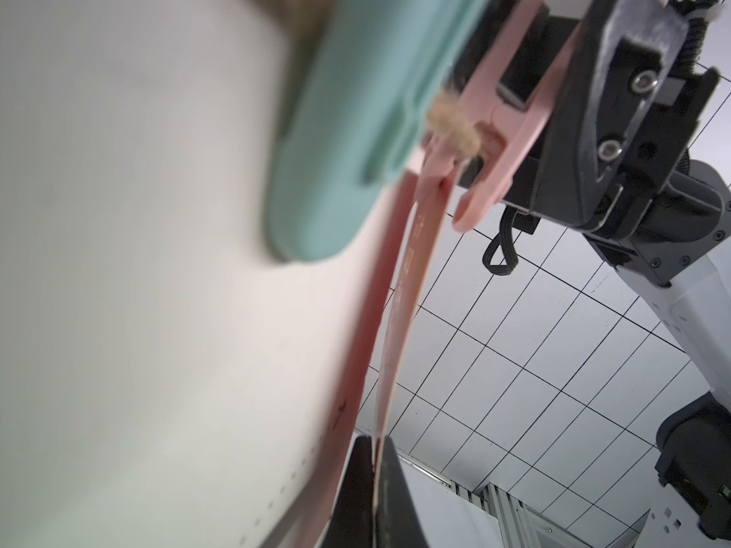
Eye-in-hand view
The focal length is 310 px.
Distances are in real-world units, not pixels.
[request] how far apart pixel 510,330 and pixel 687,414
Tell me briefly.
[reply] My estimate is 0.262 meters.
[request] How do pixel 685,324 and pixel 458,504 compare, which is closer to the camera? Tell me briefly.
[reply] Pixel 685,324, by the look of it.
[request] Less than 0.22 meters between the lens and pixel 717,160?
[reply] No.
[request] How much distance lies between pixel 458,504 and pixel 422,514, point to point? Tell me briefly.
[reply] It's about 0.094 meters.
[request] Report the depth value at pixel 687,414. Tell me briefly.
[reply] It's roughly 0.306 meters from the lens.
